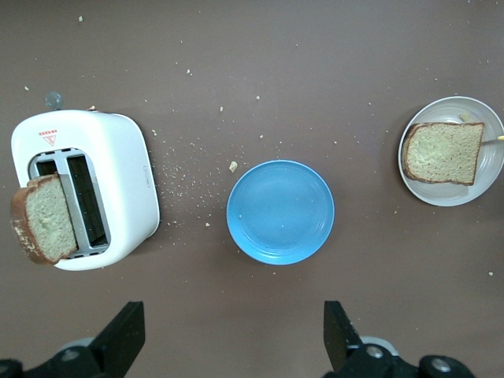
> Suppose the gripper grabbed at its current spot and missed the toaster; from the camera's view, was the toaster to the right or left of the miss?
Left.
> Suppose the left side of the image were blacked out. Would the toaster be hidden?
Yes.
